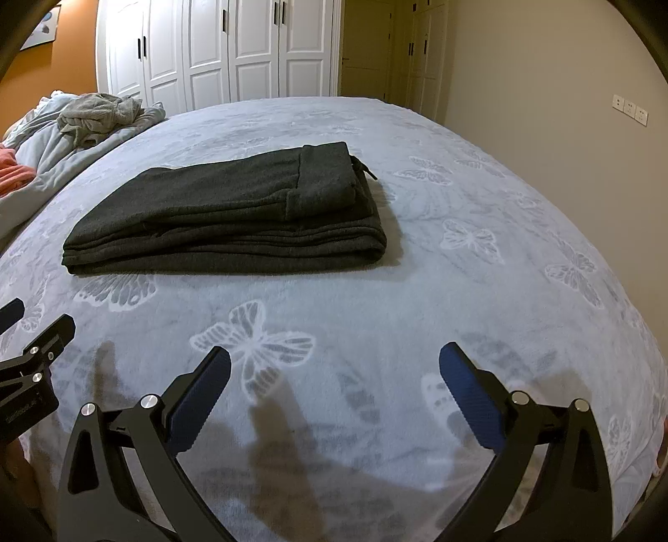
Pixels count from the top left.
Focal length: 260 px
Compute the depth of pixel (x=414, y=266) in camera coordinates. A rough figure will do. Write numbers in words.
Nineteen centimetres

what is distance between pixel (x=413, y=230) and pixel (x=272, y=209)
A rough figure will do. Write numbers in words.
Thirteen centimetres

Pixel (x=536, y=399) is how far from the camera? A rough figure will do. Write numbers in words.
Ten centimetres

Out of pixel (x=495, y=384) and pixel (x=319, y=347), which one is the farther away?
Pixel (x=319, y=347)

